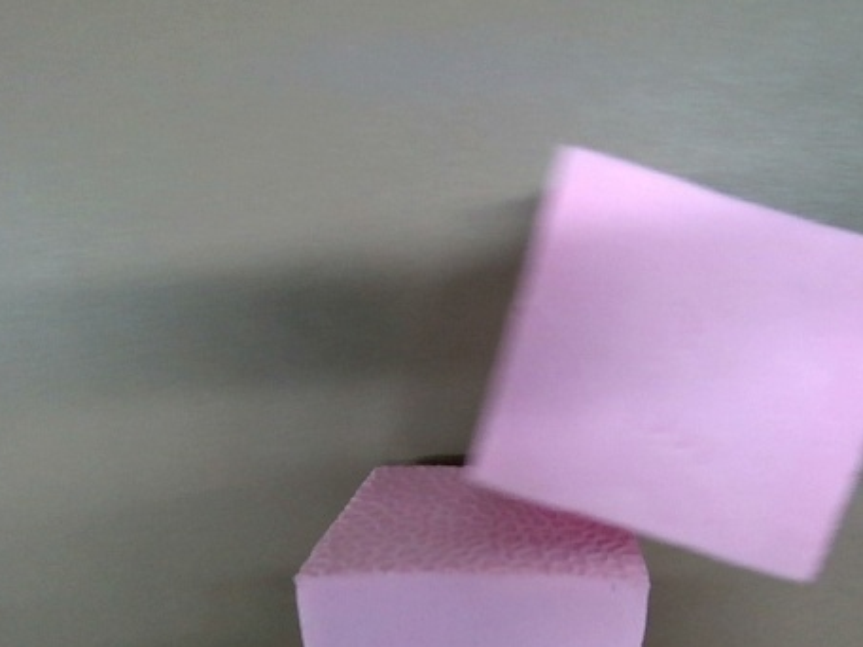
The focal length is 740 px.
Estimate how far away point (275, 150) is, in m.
0.17
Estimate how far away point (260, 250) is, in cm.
17.6
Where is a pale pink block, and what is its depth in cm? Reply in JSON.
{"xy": [706, 343], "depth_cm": 11.8}
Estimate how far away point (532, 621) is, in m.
0.12
